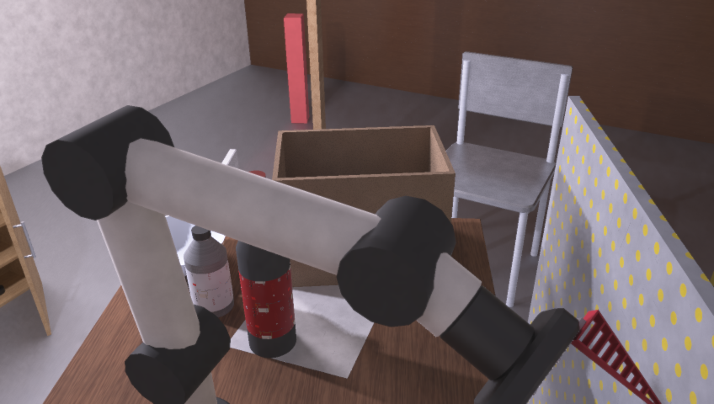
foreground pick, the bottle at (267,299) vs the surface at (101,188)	the surface at (101,188)
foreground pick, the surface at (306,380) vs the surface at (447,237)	the surface at (447,237)
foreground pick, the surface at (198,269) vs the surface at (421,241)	the surface at (421,241)
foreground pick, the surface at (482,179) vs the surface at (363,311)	the surface at (363,311)
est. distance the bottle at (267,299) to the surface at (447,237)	0.40 m
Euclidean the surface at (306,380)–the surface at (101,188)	0.47 m
